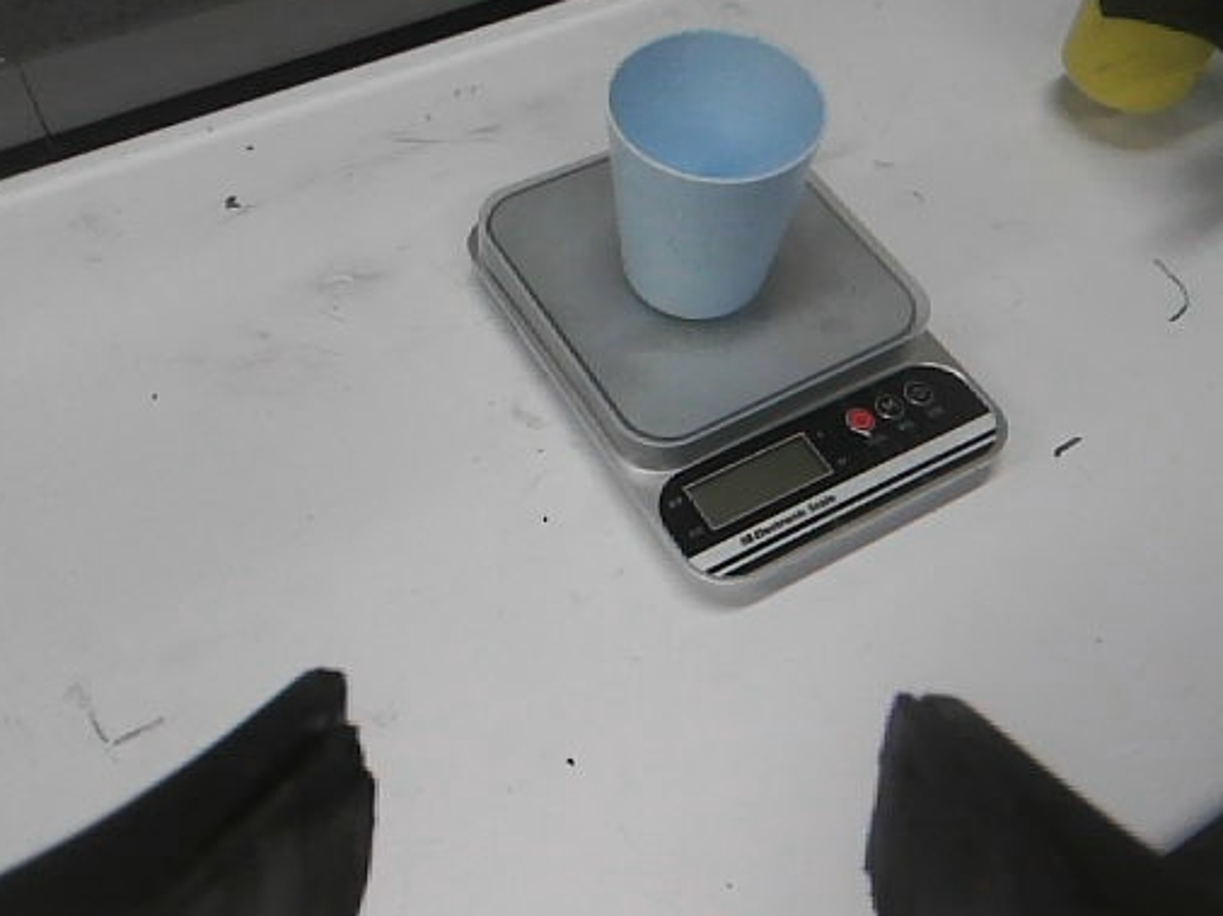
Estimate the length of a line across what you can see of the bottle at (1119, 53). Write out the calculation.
Actual span ≈ 6.0 cm
Endpoints: (1074, 27), (1188, 92)
Apparent span = √((1188 − 1074)² + (92 − 27)²) = 131 px
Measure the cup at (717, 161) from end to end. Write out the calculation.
Actual span ≈ 9.9 cm
Endpoints: (717, 32), (717, 315)
Apparent span = 315 − 32 = 283 px
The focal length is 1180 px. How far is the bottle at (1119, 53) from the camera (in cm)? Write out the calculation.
Depth = focal length × actual span / apparent span = 1180 × 6.0 / 131 = 54.0 cm
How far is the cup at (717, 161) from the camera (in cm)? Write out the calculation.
Depth = focal length × actual span / apparent span = 1180 × 9.9 / 283 = 41.3 cm
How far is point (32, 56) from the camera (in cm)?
50.0
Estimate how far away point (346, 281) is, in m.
0.510
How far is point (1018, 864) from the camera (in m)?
0.091
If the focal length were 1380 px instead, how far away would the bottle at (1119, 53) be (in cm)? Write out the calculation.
Depth = focal length × actual span / apparent span = 1380 × 6.0 / 131 = 63.2 cm
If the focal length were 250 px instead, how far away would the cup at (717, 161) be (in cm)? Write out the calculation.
Depth = focal length × actual span / apparent span = 250 × 9.9 / 283 = 8.7 cm
